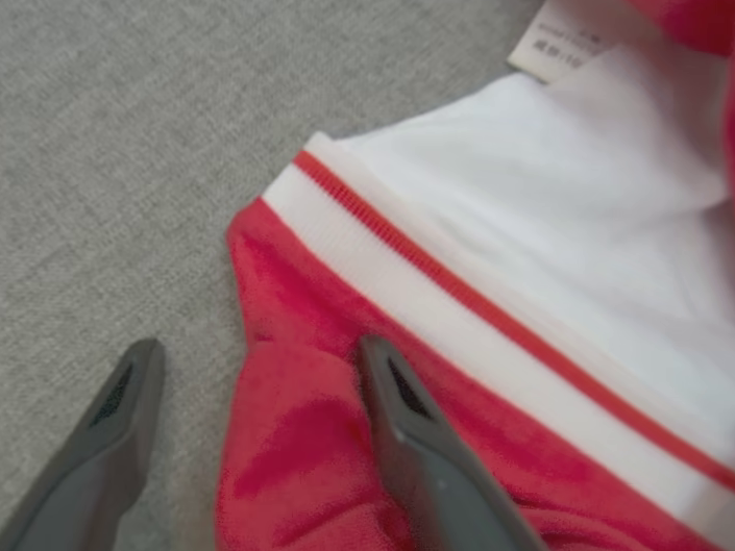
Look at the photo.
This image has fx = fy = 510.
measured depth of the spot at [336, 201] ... 99 millimeters.
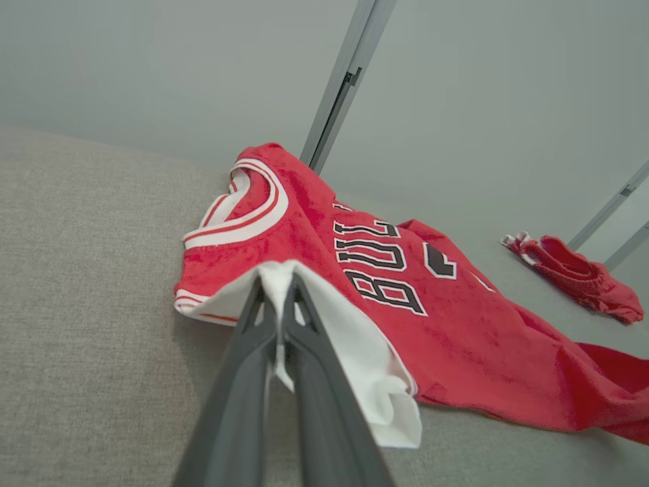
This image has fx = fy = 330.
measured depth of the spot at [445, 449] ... 205 millimeters.
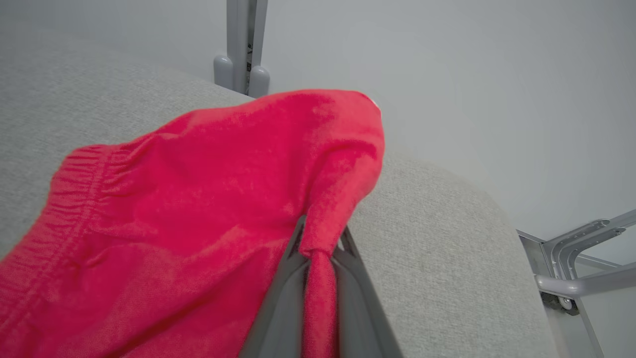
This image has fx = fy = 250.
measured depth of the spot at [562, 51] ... 383 millimeters.
